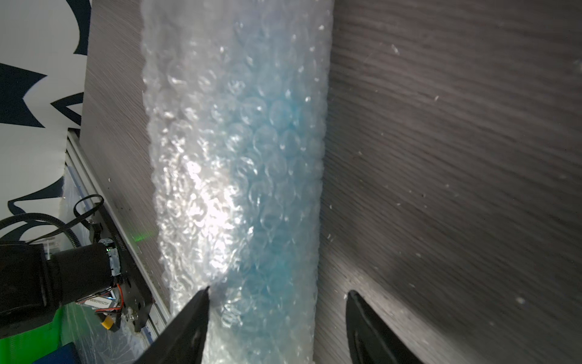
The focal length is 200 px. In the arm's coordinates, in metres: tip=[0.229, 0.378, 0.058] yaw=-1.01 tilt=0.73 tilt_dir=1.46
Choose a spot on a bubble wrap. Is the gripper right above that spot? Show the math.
Bubble wrap: pixel (237, 67)
Where the gripper would land: (321, 266)
Gap right in the image ~ -0.001 m
Gap up in the image ~ 0.088 m
Image right, in the arm's axes = (cos(yaw), sin(yaw)) = (cos(-1.01), sin(-1.01)) = (0.532, -0.847)
Image up, in the arm's axes = (-sin(yaw), cos(yaw)) = (0.847, 0.532)
Move = gap right * image right + gap up * image up = -0.001 * (0.532, -0.847) + 0.088 * (0.847, 0.532) = (0.074, 0.048) m
New position = tip + move = (0.229, 0.378) + (0.074, 0.048) = (0.303, 0.426) m
Length of the move = sqrt(0.074**2 + 0.048**2) = 0.088 m
Lined up (within 0.02 m)? 0.088 >= 0.02, so no
